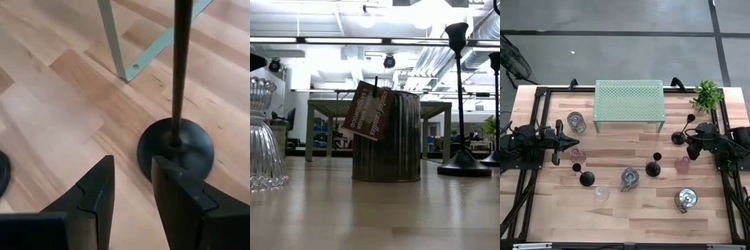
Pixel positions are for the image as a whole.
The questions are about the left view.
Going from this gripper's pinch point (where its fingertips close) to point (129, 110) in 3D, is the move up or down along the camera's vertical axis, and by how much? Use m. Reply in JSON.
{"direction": "up", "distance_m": 0.034}

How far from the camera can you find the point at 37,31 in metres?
0.324

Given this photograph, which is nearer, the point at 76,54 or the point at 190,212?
the point at 190,212

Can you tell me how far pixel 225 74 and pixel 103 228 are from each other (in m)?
0.223

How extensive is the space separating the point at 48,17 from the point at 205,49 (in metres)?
0.233

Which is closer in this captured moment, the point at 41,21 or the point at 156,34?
the point at 156,34

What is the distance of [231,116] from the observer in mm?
221

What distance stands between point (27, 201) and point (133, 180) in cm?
10.8

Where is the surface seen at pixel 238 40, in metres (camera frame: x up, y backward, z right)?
(0.095, -0.256, 0.126)

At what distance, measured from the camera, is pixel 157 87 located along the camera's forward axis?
0.815 feet

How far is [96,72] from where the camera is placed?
27.2 centimetres

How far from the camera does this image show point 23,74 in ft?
0.960

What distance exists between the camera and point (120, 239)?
192 mm

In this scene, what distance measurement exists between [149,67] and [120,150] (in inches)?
4.07

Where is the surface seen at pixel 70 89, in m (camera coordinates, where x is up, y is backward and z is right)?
(0.043, -0.269, -0.066)

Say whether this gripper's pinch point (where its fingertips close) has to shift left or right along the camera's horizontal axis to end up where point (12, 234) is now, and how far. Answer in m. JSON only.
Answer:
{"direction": "left", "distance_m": 0.023}

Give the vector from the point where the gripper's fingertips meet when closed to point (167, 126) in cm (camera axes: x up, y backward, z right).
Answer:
(1.8, -10.6, 3.4)

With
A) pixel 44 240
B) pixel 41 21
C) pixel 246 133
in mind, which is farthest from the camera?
pixel 41 21

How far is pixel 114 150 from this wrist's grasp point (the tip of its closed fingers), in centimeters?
11.9

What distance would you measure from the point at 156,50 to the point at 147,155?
132 mm

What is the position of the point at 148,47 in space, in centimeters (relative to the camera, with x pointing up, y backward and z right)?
(9.4, -27.5, 2.8)

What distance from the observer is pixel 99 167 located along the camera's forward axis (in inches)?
3.52

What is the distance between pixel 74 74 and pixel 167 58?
0.114 meters

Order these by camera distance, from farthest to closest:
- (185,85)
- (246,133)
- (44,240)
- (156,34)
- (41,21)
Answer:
(41,21), (156,34), (185,85), (246,133), (44,240)

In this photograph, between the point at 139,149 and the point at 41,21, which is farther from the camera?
the point at 41,21

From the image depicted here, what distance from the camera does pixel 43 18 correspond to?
335mm

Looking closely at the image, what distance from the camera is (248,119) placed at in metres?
0.217
